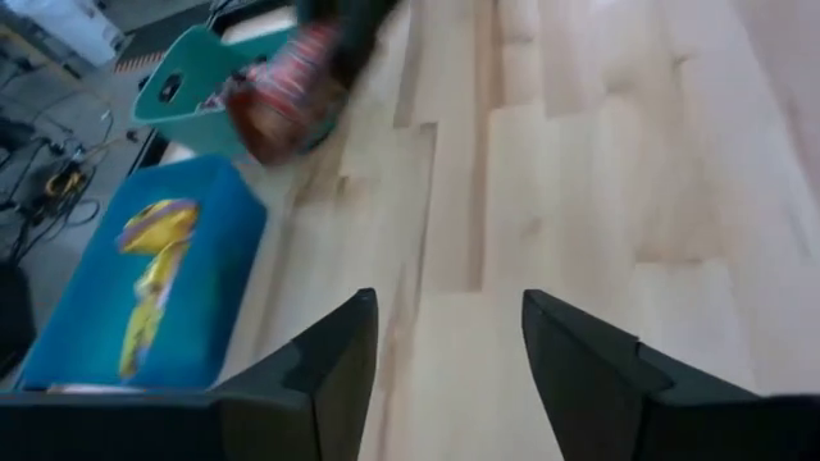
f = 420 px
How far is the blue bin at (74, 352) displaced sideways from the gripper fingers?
It's 0.276 m to the left.

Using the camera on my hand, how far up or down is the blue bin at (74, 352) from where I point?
That's 0.142 m down, gripper frame.

